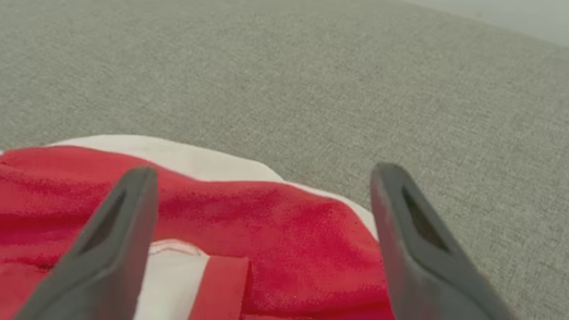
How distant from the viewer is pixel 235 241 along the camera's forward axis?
0.181m

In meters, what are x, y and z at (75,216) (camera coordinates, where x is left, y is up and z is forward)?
(0.075, -0.020, 0.191)

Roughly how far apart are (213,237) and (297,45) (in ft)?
0.564

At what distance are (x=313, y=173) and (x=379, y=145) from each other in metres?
0.036

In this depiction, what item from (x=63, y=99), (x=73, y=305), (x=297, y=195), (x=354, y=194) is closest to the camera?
(x=73, y=305)

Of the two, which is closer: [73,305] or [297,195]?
[73,305]

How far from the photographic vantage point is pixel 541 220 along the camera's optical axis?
8.37 inches

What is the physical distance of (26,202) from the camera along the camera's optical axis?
19.3 centimetres

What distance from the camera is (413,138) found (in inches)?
9.86

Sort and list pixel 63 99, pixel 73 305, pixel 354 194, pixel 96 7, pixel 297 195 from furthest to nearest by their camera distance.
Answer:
pixel 96 7 > pixel 63 99 > pixel 354 194 > pixel 297 195 > pixel 73 305

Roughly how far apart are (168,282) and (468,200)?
0.131 m

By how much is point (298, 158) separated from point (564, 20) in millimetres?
360

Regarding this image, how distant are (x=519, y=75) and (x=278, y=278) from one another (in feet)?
0.634

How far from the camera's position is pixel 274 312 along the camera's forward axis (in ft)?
0.531

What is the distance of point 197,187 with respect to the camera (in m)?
0.191

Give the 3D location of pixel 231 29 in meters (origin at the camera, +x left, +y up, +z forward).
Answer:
(0.034, 0.083, 0.340)

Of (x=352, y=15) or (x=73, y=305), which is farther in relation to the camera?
(x=352, y=15)

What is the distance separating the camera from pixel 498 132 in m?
0.253

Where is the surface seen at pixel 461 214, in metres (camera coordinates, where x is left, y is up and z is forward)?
(-0.071, -0.022, 0.216)

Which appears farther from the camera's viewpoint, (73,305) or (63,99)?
(63,99)

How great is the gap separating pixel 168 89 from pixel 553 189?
19.7 centimetres

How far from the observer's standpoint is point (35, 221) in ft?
0.628

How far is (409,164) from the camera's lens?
0.238 meters
